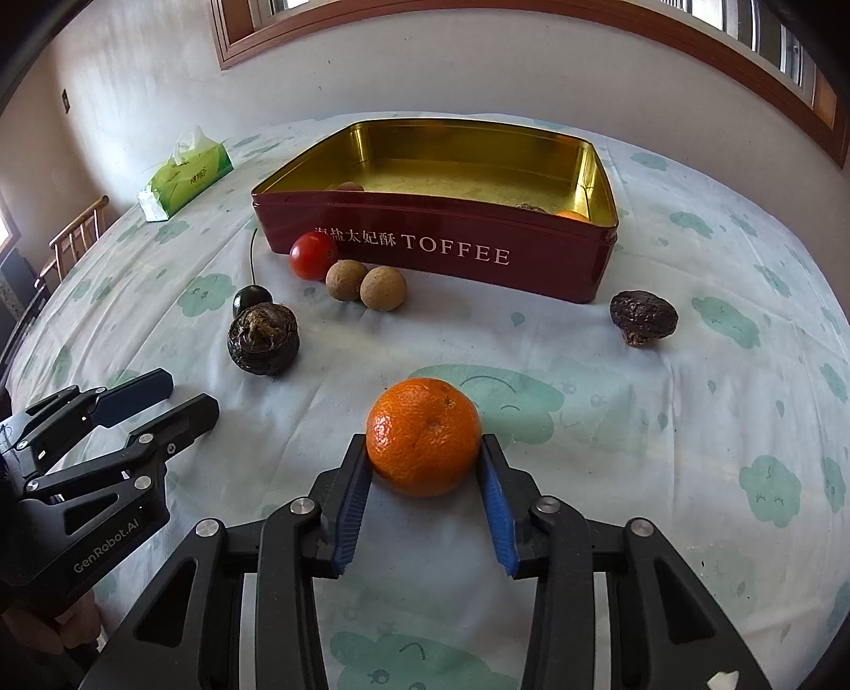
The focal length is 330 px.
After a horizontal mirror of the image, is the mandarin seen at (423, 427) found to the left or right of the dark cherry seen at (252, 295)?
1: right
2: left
2
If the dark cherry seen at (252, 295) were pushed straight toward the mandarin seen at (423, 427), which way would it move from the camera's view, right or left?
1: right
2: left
1
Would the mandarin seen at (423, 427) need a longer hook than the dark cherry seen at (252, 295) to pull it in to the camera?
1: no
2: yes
1
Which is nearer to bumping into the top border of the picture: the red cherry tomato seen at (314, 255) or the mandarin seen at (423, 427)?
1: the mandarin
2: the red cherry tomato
2
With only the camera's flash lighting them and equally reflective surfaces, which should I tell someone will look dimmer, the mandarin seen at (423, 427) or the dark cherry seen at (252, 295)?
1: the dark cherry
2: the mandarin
1
